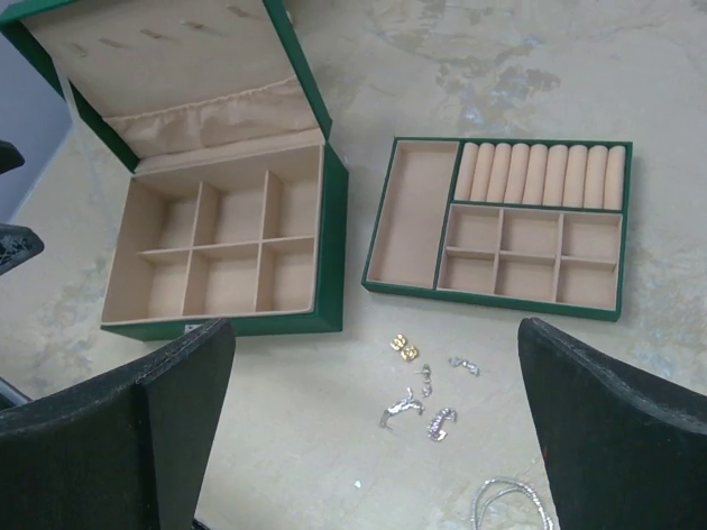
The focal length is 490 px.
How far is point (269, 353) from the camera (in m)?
0.471
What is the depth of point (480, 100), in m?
0.496
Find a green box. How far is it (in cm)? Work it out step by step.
Pixel: (523, 253)
Edge pixels: (377, 213), (625, 231)
Size in pixels = √((625 - 377)² + (231 - 213)²) = 249 px
True size ≈ 21.6 cm
Distance = focal length × true size / size in pixels = 490 × 21.6 / 249 = 42.5 cm
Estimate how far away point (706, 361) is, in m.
0.365
